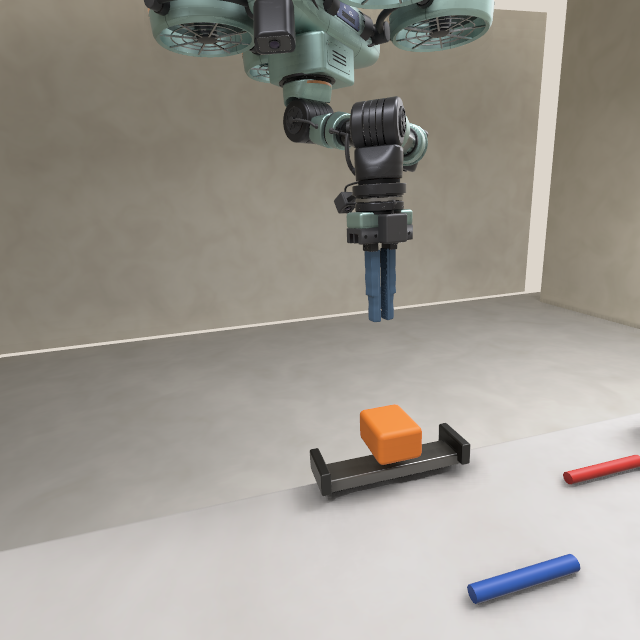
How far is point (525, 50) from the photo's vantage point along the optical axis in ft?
14.59

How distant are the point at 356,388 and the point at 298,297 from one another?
1.90 metres

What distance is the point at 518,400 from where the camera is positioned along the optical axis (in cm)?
249.0

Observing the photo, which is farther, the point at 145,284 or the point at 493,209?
the point at 493,209

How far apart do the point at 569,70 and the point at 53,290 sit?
527.0cm

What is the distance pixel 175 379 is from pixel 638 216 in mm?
3983

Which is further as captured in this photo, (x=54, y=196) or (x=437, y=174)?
(x=437, y=174)

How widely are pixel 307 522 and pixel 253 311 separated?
389.9 cm

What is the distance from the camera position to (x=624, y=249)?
366.3cm

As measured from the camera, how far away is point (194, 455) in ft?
6.93

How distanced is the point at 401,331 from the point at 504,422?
172.0 cm

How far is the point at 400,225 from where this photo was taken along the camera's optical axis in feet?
1.72

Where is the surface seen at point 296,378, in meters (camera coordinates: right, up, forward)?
(-0.167, -0.417, 2.978)

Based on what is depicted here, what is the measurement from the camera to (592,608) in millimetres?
427

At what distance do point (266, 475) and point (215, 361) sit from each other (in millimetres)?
1635

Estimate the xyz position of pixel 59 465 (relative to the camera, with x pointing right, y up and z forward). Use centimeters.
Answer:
(-130.2, -72.7, 208.9)

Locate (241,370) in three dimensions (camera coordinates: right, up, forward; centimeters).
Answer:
(-59.7, -38.4, 317.9)

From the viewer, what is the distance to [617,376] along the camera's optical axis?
2735 mm

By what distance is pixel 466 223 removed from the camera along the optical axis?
4.77 meters

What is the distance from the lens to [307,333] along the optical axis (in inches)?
157.41

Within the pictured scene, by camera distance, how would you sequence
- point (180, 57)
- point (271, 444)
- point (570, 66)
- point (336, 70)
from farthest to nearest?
point (570, 66) → point (180, 57) → point (271, 444) → point (336, 70)

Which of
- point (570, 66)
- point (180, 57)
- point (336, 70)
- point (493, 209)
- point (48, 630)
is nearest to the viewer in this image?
point (48, 630)

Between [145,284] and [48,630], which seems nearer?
[48,630]
